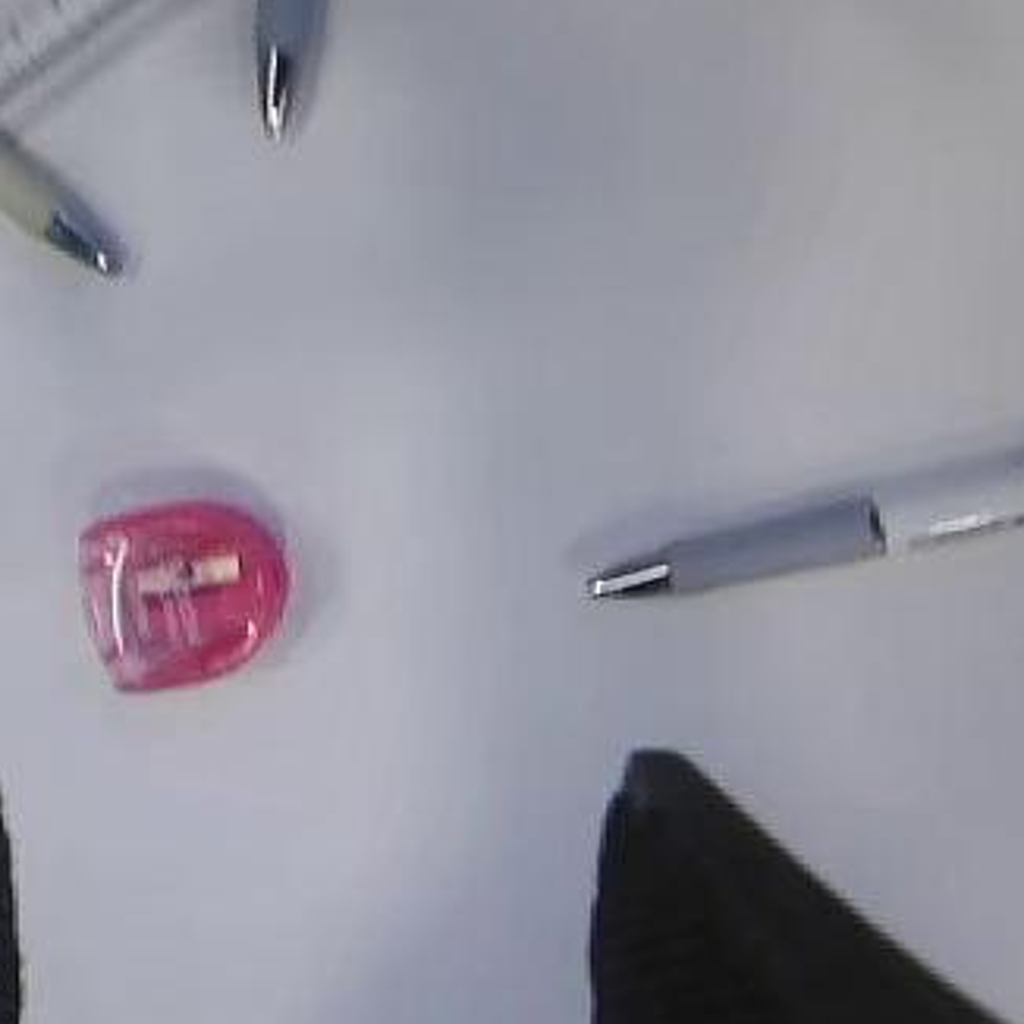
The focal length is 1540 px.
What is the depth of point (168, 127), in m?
0.315
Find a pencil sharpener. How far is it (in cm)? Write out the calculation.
Pixel: (186, 582)
Edge pixels: (86, 611), (287, 575)
Span in the image = √((287 - 86)² + (611 - 575)²) = 204 px
Physical span ≈ 4.1 cm
Distance from the camera = focal length × physical span / span in the image = 1540 × 4.1 / 204 = 31.0 cm
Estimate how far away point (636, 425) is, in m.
0.306
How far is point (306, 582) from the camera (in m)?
0.319
